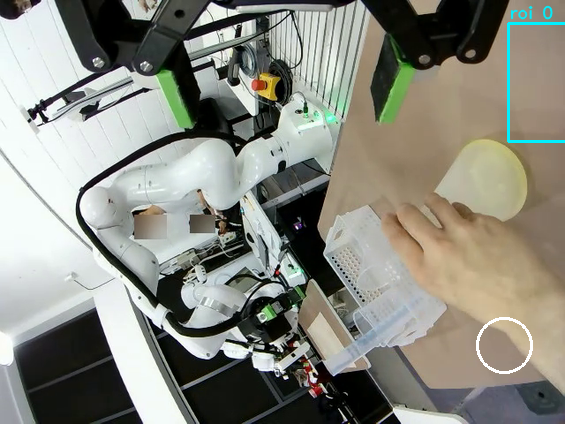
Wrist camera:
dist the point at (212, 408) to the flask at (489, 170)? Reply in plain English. The flask at (489, 170) lies at a distance from the point at (212, 408) of about 4.77 m.
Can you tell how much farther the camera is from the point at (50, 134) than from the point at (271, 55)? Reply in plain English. With the point at (271, 55) set to zero depth, the point at (50, 134) sits at 1.18 m.
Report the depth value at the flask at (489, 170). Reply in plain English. Relative to the camera, the flask at (489, 170) sits at a depth of 0.34 m.
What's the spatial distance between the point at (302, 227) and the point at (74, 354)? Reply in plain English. The actual distance between the point at (302, 227) and the point at (74, 354) is close to 4.13 m.
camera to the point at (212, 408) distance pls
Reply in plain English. Looking through the camera, the point at (212, 408) is about 3.86 m away.
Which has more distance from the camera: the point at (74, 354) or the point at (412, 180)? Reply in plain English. Out of the point at (412, 180) and the point at (74, 354), the one further from the camera is the point at (74, 354).
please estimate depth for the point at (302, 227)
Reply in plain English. The point at (302, 227) appears at a camera distance of 2.77 m.
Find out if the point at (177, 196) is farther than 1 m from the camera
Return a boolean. false
